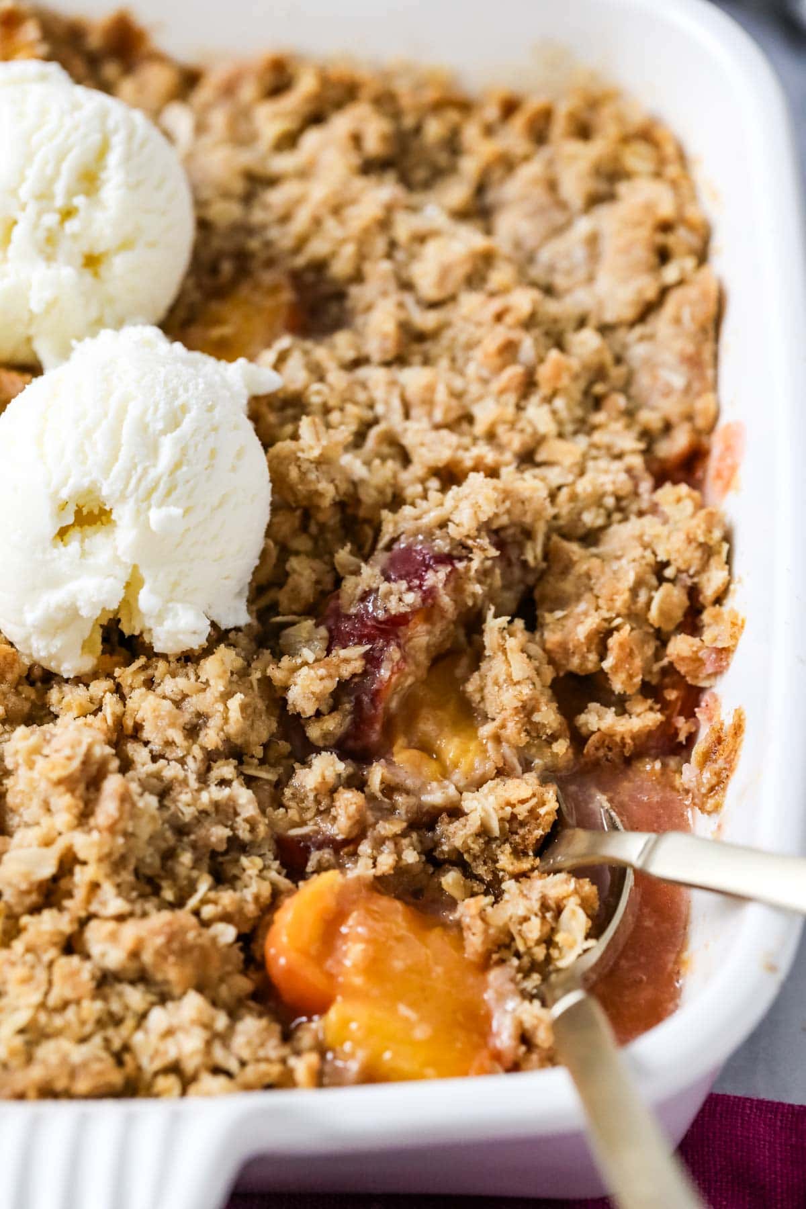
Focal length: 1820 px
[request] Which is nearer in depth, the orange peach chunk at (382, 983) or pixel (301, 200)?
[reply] the orange peach chunk at (382, 983)
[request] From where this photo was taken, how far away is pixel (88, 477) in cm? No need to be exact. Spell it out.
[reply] thirty-three centimetres
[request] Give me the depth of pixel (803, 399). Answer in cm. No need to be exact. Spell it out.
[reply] thirty-six centimetres
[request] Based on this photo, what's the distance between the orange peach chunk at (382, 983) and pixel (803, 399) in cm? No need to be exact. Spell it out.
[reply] fourteen centimetres
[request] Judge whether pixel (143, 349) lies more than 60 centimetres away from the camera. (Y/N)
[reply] N
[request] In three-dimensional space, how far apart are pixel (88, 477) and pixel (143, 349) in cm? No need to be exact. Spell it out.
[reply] three centimetres
